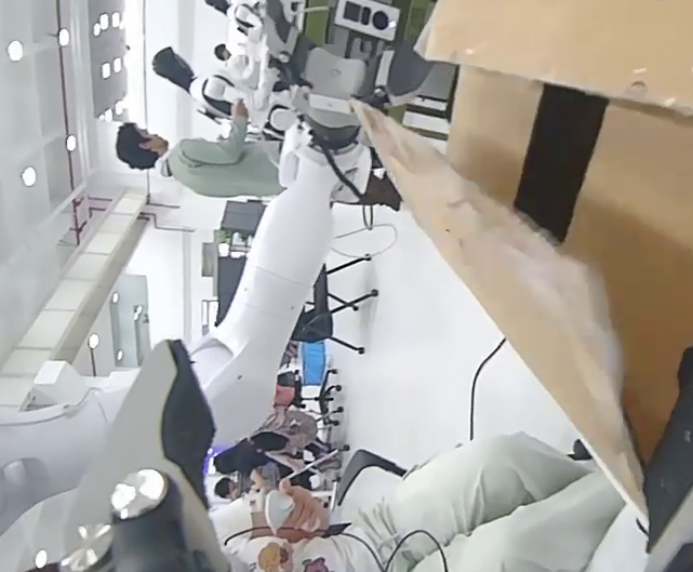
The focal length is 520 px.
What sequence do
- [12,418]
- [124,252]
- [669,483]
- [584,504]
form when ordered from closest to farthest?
[669,483] → [12,418] → [584,504] → [124,252]

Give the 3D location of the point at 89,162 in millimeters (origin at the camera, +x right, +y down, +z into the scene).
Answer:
(-3080, -1466, 6846)

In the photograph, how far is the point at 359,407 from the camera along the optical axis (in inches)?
157.36

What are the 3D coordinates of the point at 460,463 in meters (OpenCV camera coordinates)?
(0.218, 0.361, 1.010)

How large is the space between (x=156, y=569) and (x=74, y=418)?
0.53m

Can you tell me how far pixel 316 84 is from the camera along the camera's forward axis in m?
0.49

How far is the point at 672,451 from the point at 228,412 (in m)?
0.54

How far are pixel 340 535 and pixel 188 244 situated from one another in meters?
5.89

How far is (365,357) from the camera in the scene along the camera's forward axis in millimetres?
3989

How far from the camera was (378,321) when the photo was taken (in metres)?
3.76

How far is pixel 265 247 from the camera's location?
0.61m

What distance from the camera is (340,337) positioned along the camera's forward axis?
4.40 m

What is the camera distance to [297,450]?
4.34 meters

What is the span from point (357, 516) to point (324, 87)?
3.437 ft

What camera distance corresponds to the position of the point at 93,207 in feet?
22.54

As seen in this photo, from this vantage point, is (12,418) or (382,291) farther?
(382,291)

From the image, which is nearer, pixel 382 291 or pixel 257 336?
pixel 257 336

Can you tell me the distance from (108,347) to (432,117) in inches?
220.26

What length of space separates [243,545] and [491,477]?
609mm

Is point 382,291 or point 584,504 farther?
point 382,291

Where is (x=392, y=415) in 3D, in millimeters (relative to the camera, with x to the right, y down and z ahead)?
(256, 805, 3175)

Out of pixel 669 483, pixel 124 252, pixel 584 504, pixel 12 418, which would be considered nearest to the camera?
pixel 669 483

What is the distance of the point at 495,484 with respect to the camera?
94.5 cm
